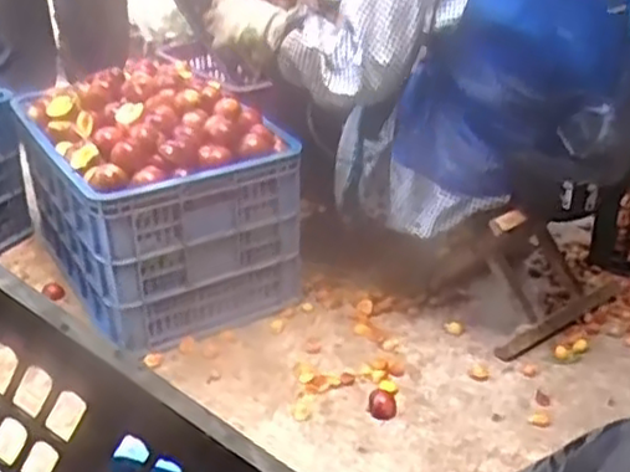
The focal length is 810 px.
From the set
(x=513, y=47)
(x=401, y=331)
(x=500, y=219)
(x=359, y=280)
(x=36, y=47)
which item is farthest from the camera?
(x=36, y=47)

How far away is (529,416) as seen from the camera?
1.256 m

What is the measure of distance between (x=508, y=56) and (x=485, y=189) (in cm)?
26.3

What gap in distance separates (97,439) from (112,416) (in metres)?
0.027

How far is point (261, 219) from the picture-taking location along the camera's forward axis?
4.417 ft

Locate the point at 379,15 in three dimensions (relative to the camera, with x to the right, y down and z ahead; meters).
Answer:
(0.092, -0.314, 1.153)

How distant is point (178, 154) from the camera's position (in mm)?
1260

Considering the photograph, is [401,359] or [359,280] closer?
[401,359]

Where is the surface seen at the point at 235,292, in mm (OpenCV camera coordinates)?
(-138, 98, 1402)

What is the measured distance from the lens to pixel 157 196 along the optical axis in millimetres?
1245

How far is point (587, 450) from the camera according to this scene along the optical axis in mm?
565

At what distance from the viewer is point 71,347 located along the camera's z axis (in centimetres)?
47.1

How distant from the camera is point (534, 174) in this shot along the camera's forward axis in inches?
47.81

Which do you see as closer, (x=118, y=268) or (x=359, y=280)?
(x=118, y=268)

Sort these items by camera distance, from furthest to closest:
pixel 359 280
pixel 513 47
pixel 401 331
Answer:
pixel 359 280
pixel 401 331
pixel 513 47

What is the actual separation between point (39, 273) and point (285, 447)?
70.6 centimetres

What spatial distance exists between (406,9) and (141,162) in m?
0.460

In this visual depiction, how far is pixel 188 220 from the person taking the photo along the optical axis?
1284 mm

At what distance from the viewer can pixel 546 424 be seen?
1.246m

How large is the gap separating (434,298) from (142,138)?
652 millimetres

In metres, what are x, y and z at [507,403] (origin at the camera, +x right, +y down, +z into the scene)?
(0.303, 0.263, 1.284)

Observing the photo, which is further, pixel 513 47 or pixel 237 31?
pixel 237 31

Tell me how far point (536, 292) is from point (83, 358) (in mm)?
1270
